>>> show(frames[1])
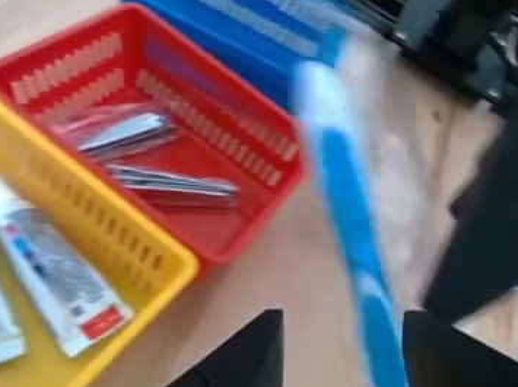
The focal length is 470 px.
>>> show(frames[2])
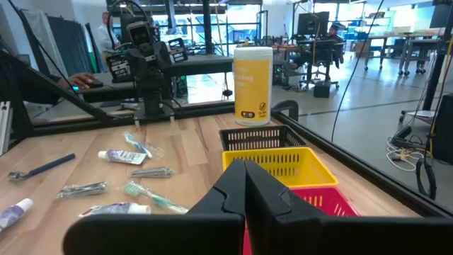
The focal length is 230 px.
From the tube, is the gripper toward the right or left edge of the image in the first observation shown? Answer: Right
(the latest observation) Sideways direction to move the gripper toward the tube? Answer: Left
